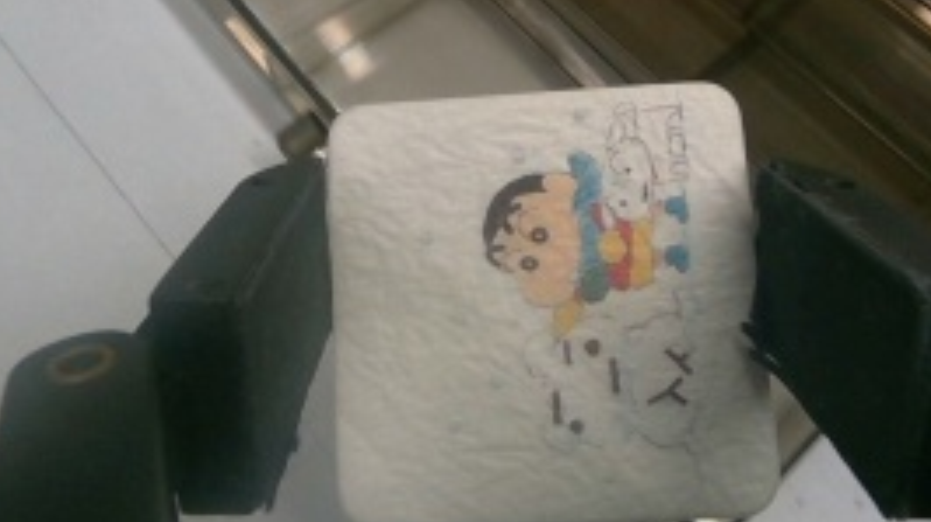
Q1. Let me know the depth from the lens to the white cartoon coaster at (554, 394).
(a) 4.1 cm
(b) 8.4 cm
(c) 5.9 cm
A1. b

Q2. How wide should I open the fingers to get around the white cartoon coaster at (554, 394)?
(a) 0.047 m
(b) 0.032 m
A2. a

